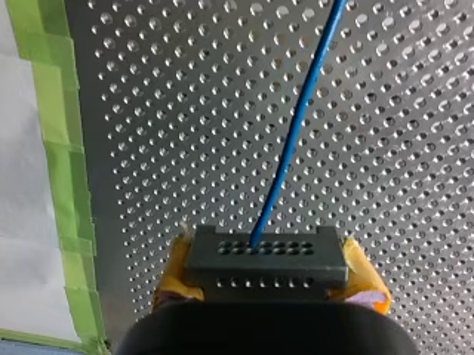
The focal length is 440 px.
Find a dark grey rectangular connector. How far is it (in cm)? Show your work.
Location: (294, 268)
Edges: (185, 263), (345, 263)
Apparent span = 345 - 185 = 160 px
Actual span ~ 4.1 cm
Distance from the camera = focal length * actual span / apparent span = 440 * 4.1 / 160 = 11.3 cm
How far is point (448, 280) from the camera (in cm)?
48.4
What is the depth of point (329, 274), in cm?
11.3
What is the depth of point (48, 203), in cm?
48.9
